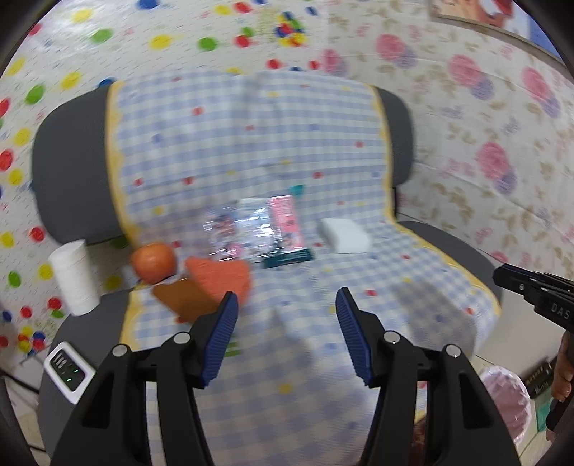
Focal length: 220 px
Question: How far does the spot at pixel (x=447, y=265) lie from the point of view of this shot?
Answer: Around 0.346 m

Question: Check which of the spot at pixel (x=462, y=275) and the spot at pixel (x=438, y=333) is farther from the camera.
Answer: The spot at pixel (x=462, y=275)

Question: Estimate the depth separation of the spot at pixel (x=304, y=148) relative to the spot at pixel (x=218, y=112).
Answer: Around 0.093 m

